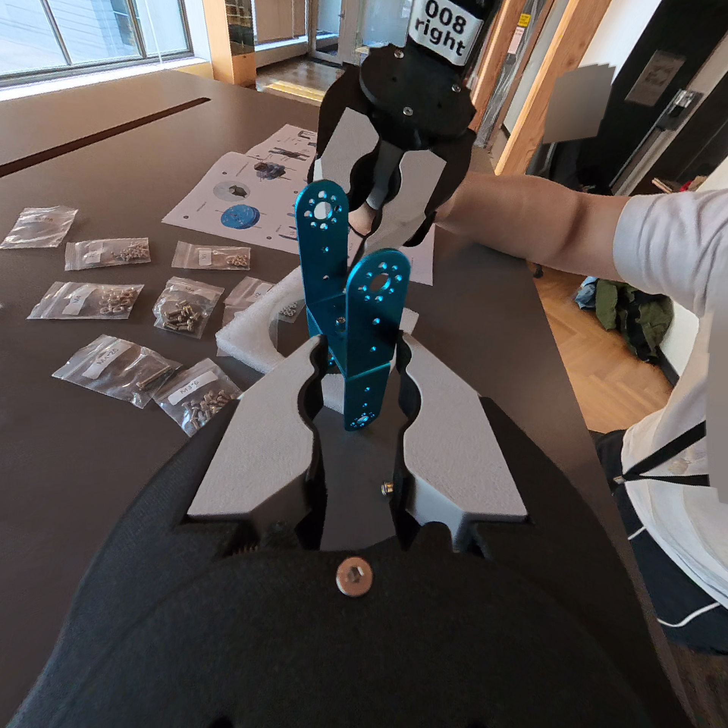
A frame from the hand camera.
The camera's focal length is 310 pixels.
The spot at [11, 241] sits 0.253 m from the camera.
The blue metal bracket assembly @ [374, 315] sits 0.123 m from the camera.
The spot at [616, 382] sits 2.032 m from the camera.
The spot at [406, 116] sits 0.178 m from the camera.
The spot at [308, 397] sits 0.100 m from the camera.
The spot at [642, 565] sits 0.421 m from the camera.
